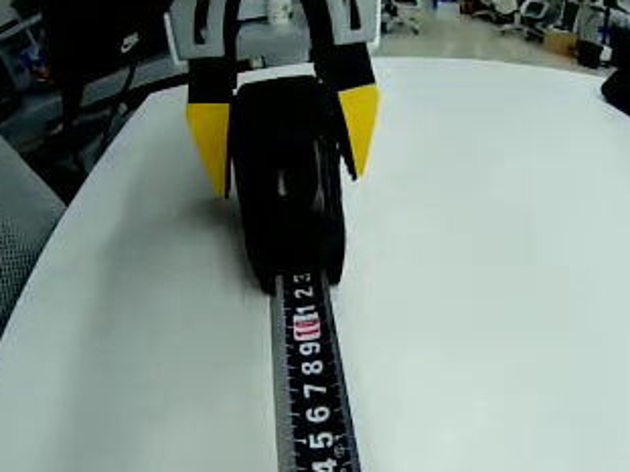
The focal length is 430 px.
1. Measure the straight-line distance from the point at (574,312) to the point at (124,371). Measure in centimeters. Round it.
21 cm
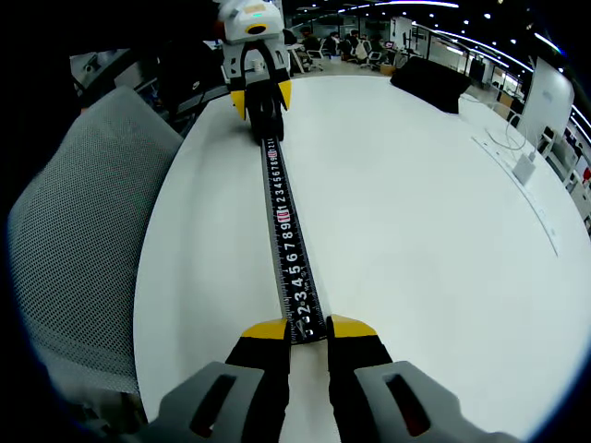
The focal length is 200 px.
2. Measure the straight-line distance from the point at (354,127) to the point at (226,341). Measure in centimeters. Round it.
31 cm
